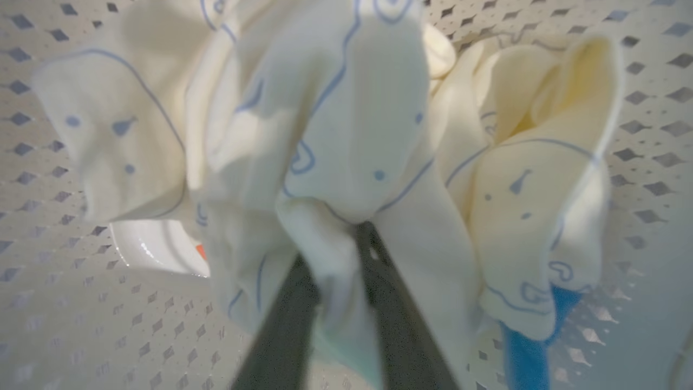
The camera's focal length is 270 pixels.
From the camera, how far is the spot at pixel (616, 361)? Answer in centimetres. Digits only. 10.1
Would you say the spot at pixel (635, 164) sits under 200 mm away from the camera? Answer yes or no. Yes.
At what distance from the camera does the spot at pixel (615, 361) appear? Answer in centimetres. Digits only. 10.2
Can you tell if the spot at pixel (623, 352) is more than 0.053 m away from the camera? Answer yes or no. Yes.
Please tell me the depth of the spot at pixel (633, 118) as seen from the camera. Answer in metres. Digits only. 0.099
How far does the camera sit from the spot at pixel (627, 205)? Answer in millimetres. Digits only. 104
